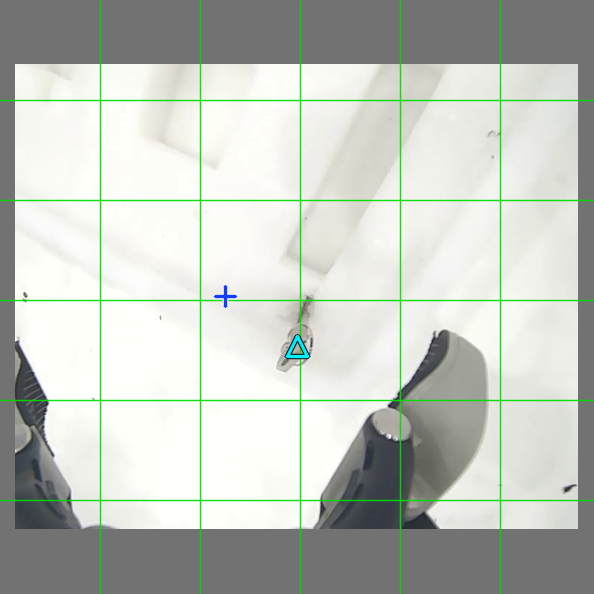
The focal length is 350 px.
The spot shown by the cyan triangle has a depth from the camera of 0.182 m.
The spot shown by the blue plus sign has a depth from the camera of 0.188 m.
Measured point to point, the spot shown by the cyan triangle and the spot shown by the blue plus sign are 0.046 m apart.
